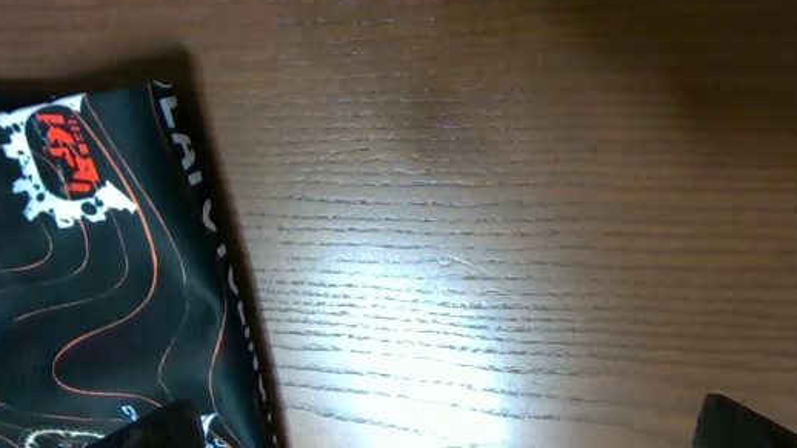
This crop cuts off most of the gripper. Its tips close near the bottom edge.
For the fingertips to be even with the black fabric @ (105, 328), the arm must advance 3.6 in.
For the fingers to line up with the black fabric, the hand should shift 5.2 in left.
